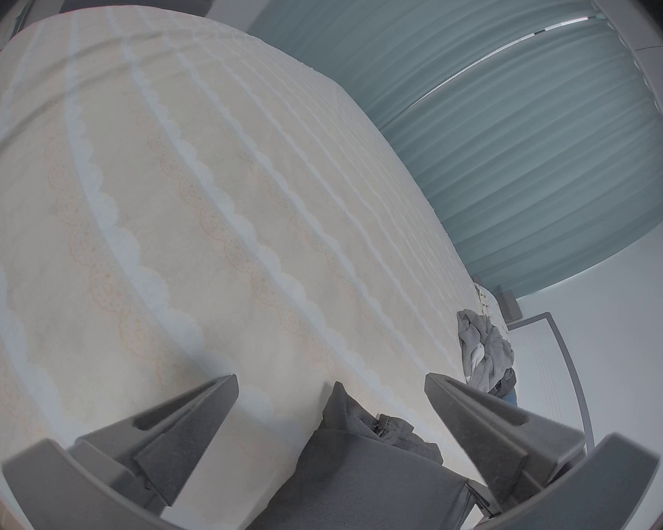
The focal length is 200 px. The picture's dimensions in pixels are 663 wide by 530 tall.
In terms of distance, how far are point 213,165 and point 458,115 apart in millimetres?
1550

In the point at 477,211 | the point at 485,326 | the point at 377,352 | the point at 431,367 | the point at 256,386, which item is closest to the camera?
the point at 256,386

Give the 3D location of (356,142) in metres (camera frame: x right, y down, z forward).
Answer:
(0.066, -0.320, 0.490)

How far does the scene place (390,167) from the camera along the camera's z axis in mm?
662

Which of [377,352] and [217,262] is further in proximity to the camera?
[377,352]

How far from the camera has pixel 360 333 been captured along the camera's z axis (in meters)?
0.19

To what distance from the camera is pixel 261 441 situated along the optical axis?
3.44 inches

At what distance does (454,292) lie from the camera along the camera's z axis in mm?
582

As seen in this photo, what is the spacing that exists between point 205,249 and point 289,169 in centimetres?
14.6

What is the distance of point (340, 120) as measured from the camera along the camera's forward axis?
0.49 m

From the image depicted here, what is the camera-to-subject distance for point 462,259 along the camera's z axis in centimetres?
146.7

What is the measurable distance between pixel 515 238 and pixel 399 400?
5.503 feet

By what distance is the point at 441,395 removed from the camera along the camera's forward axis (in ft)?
0.23

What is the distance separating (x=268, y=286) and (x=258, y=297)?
1.2cm

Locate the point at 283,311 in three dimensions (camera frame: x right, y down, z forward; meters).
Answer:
(-0.034, 0.032, 0.139)

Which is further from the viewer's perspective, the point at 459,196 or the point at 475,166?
the point at 459,196

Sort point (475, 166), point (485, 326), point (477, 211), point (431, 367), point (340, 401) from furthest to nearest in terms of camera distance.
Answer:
point (477, 211)
point (475, 166)
point (485, 326)
point (431, 367)
point (340, 401)

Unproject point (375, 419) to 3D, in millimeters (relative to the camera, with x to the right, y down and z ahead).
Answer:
(38, 130, 144)

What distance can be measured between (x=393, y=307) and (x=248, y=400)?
202mm

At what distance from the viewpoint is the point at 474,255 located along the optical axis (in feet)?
4.62

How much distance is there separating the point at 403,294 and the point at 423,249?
25.7 cm

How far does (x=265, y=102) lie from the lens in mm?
252

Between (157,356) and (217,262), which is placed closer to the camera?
(157,356)
